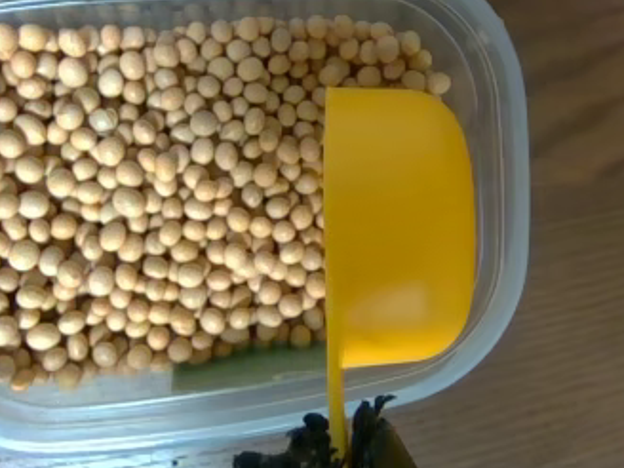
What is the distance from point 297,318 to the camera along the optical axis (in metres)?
0.180

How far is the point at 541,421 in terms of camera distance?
0.257 metres

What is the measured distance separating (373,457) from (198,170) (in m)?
0.105

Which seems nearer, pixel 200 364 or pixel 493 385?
pixel 200 364

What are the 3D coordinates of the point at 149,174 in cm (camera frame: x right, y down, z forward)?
(-4.2, -1.6, 16.3)

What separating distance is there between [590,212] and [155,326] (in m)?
0.176

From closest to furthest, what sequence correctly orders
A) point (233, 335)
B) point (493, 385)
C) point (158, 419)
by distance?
point (158, 419)
point (233, 335)
point (493, 385)

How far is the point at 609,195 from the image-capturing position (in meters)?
0.245

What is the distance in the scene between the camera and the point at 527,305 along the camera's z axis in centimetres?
24.7

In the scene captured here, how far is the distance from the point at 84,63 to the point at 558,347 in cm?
20.6

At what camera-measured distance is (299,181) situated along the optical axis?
0.172 metres

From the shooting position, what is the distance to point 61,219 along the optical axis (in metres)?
0.159

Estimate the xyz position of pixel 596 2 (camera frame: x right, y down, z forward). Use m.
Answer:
(0.107, -0.087, 0.231)

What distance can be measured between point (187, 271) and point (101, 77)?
5.4 centimetres

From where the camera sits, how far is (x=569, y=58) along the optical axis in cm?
23.3

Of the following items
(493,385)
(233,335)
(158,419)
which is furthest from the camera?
(493,385)

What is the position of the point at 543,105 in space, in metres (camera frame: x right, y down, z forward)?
(0.088, -0.049, 0.234)

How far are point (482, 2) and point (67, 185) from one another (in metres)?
0.112

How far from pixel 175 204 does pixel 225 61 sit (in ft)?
0.134

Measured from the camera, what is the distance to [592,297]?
25.1cm

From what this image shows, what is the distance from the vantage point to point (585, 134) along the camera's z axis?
0.239 meters

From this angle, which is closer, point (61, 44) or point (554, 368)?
point (61, 44)

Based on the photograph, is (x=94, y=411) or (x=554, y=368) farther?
(x=554, y=368)
